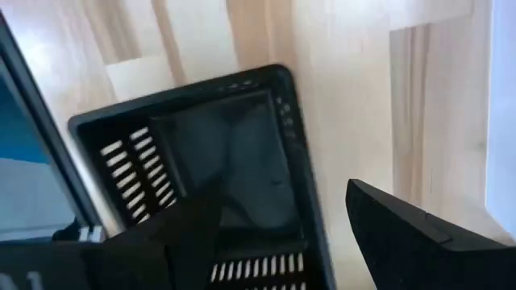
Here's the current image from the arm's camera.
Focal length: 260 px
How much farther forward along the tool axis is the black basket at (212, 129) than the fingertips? 82 millimeters.
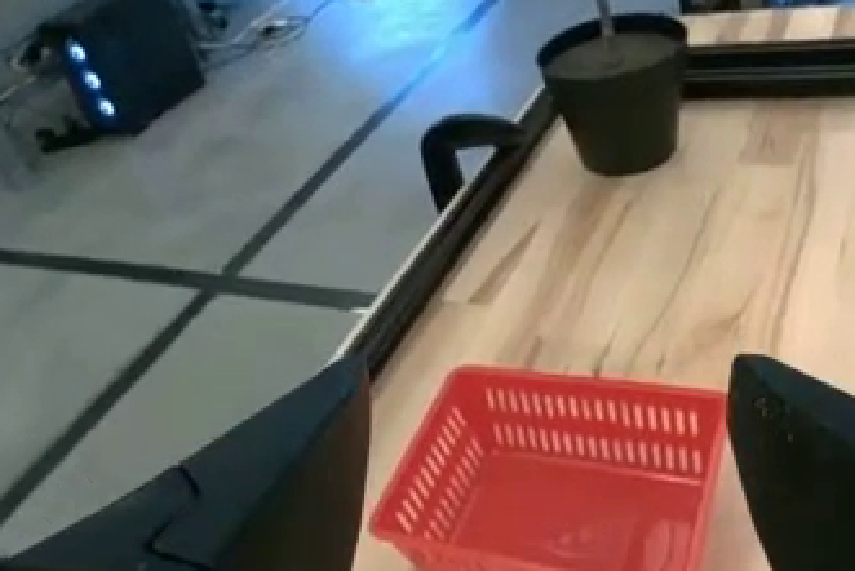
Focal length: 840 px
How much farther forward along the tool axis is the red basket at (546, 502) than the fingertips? 277 millimeters.
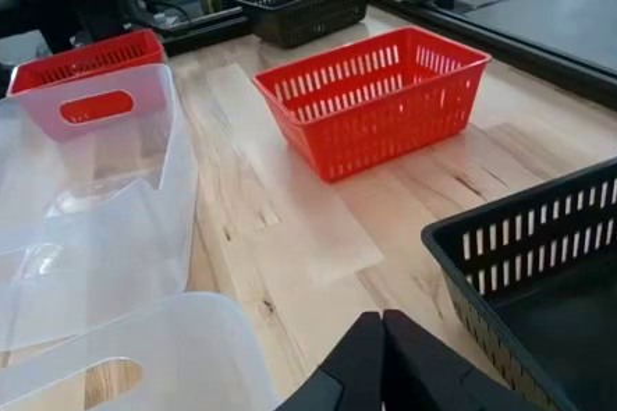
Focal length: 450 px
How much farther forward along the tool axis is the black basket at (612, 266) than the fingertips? 123 millimeters.
